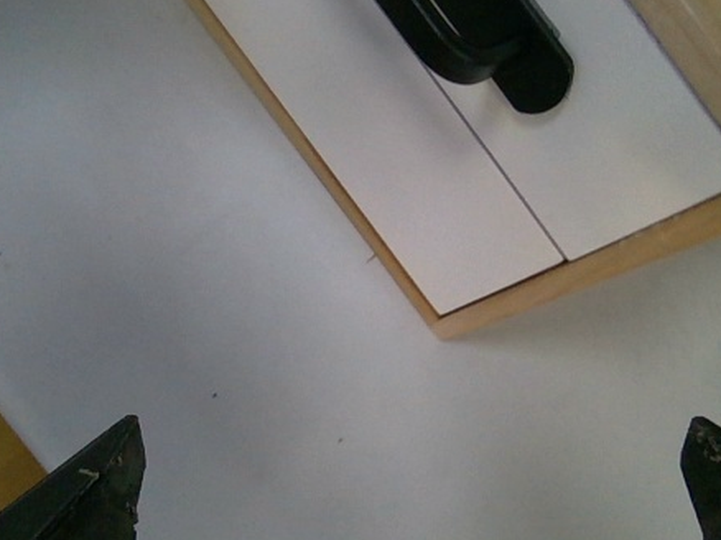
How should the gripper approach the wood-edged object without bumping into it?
Move in slowly with the fingers open, and keep them clear of its wooden edges until they are lined up with the part to be grasped.
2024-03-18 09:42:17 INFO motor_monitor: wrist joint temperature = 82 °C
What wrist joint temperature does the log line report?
The log line reports a wrist joint temperature of 82 °C.
which one is more distant the point at (674, 4) or the point at (83, 65)
point at (83, 65)
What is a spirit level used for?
A spirit level is used to check whether a surface is perfectly horizontal or vertical.
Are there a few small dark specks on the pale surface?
Yes, a few small dark specks can be seen on it.
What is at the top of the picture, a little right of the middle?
It is a black, rounded part that looks like a handle.
